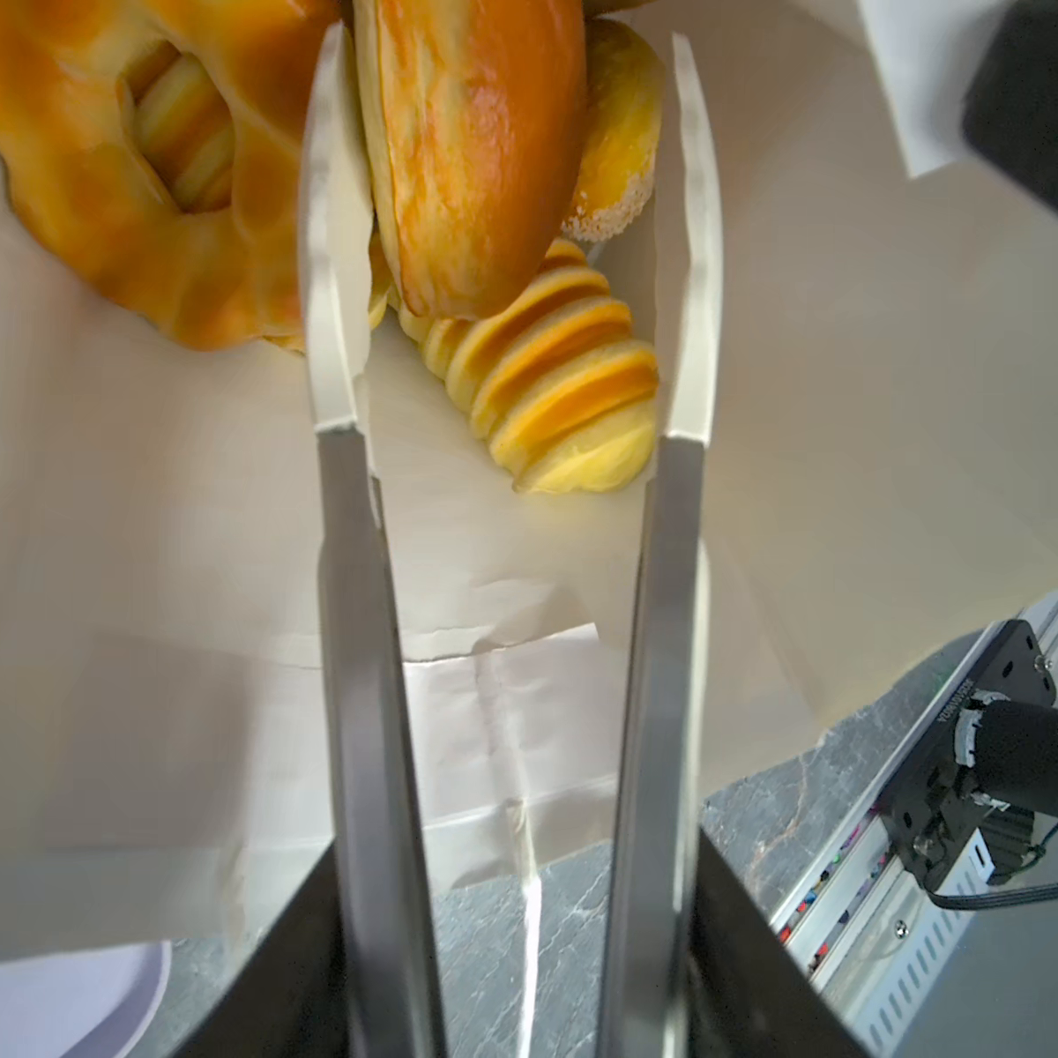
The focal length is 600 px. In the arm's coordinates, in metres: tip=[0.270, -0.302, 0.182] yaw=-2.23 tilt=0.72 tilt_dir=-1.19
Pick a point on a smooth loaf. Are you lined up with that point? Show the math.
Smooth loaf: pixel (466, 155)
Spot straight below the gripper: (335, 709)
Gap right in the image: about -0.005 m (measured parallel to the ground, though from here the point appears right of the landing spot)
Gap up in the image: about 0.116 m
Image right, in the arm's axes = (cos(yaw), sin(yaw)) = (cos(-2.23), sin(-2.23)) = (-0.612, -0.790)
Image up, in the arm's axes = (-sin(yaw), cos(yaw)) = (0.790, -0.612)
Move = gap right * image right + gap up * image up = -0.005 * (-0.612, -0.790) + 0.116 * (0.790, -0.612) = (0.095, -0.067) m
Target = tip + move = (0.270, -0.302) + (0.095, -0.067) = (0.365, -0.369) m
Length of the move = sqrt(0.095^2 + (-0.067)^2) = 0.116 m
Lined up (within 0.02 m)? 0.116 >= 0.02, so no
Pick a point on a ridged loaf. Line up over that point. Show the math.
Ridged loaf: pixel (552, 393)
Spot straight below the gripper: (335, 709)
Gap right in the image: about 0.041 m
Gap up in the image: about 0.096 m
Image right, in the arm's axes = (cos(yaw), sin(yaw)) = (cos(-2.23), sin(-2.23)) = (-0.612, -0.790)
Image up, in the arm's axes = (-sin(yaw), cos(yaw)) = (0.790, -0.612)
Move = gap right * image right + gap up * image up = 0.041 * (-0.612, -0.790) + 0.096 * (0.790, -0.612) = (0.051, -0.091) m
Target = tip + move = (0.270, -0.302) + (0.051, -0.091) = (0.321, -0.393) m
Length of the move = sqrt(0.051^2 + (-0.091)^2) = 0.104 m
Lined up already (within 0.02 m)? 0.104 >= 0.02, so no
